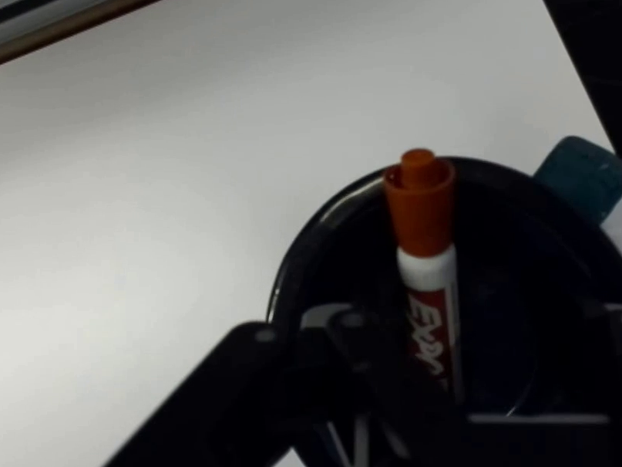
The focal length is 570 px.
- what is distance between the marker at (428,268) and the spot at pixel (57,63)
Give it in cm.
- 24.6 centimeters
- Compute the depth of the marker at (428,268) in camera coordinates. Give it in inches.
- 6.0 inches
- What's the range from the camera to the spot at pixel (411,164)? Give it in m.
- 0.143 meters
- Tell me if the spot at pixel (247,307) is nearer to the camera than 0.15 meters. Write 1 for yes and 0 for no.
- 0
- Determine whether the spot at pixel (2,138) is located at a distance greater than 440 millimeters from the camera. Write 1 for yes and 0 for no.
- 0
